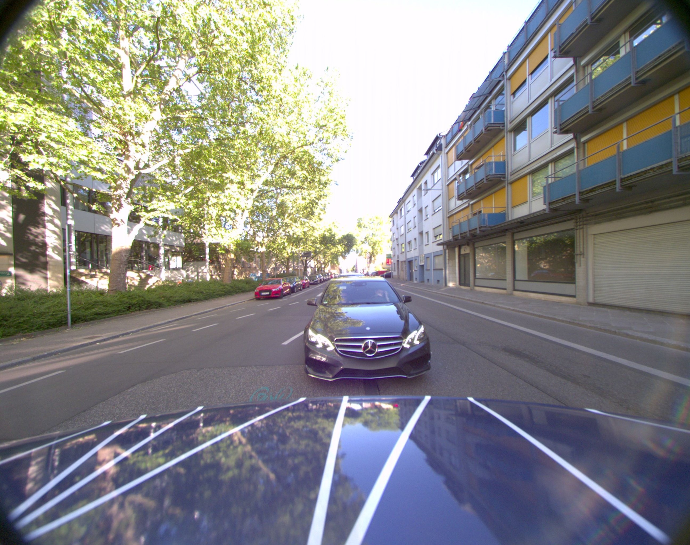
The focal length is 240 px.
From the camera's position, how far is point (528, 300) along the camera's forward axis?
11.8 metres

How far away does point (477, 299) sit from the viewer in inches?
515

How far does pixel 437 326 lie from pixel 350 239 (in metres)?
46.6

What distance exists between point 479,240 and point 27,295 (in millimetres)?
20863

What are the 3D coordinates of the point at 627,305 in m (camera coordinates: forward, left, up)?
(7.68, -8.92, -0.95)

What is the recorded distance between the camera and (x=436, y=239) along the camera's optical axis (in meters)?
24.5

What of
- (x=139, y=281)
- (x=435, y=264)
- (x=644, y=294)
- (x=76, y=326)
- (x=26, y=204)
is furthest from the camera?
(x=435, y=264)

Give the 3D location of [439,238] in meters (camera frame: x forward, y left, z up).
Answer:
(23.28, -8.94, 3.55)

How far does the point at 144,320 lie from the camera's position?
951 centimetres

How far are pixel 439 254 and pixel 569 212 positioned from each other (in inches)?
563

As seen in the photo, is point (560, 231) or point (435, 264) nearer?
point (560, 231)

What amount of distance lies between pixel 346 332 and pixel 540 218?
10.5m

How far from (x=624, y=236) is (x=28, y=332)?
17.8 meters

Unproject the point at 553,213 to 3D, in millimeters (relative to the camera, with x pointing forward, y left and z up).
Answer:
(8670, -7413, 2214)

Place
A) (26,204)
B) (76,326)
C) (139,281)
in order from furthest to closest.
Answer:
(139,281), (26,204), (76,326)

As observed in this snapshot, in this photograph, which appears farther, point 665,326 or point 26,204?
point 26,204

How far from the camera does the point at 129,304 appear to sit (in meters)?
9.74

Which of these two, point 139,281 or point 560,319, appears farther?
point 139,281

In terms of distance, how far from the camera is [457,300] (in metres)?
14.1

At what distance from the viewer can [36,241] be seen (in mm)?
13014

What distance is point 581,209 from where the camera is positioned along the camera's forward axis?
8323 millimetres

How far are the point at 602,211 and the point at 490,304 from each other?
5055 mm

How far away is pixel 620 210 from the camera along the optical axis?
7.74 metres
